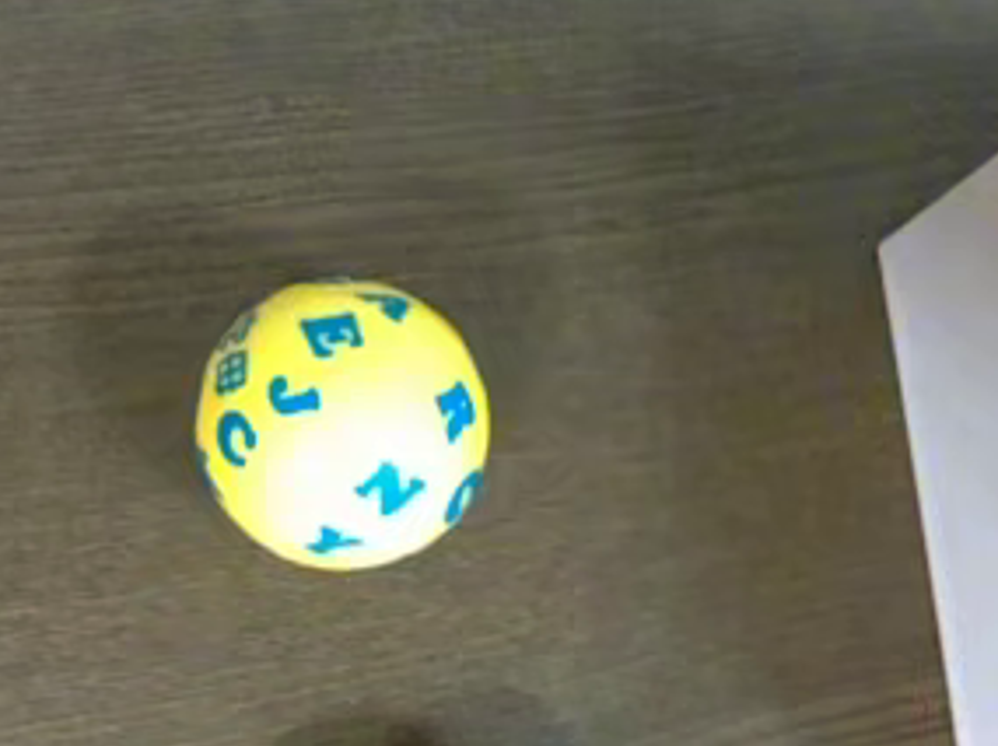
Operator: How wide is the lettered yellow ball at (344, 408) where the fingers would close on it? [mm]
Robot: Probably around 63 millimetres.
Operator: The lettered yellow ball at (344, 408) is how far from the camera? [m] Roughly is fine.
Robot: Around 0.23 metres.
